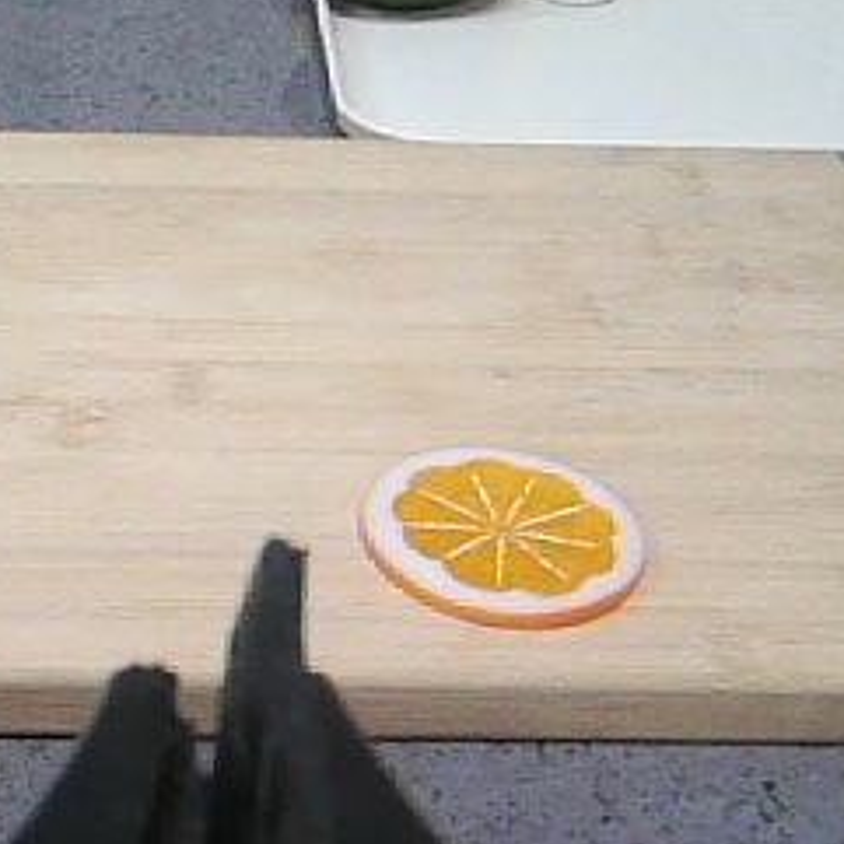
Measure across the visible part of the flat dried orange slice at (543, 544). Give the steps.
Actual span ≈ 5.9 cm
Endpoints: (358, 518), (646, 559)
Span in the image = √((646 - 358)² + (559 - 518)²) = 291 px
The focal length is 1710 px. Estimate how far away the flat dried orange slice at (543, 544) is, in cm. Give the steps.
Distance = focal length · actual span / span in the image = 1710 · 5.9 / 291 = 34.7 cm
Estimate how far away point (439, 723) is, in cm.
32.7
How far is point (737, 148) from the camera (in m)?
0.523
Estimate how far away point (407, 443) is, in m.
0.386
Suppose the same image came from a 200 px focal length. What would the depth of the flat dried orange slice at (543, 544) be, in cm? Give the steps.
Distance = focal length · actual span / span in the image = 200 · 5.9 / 291 = 4.1 cm
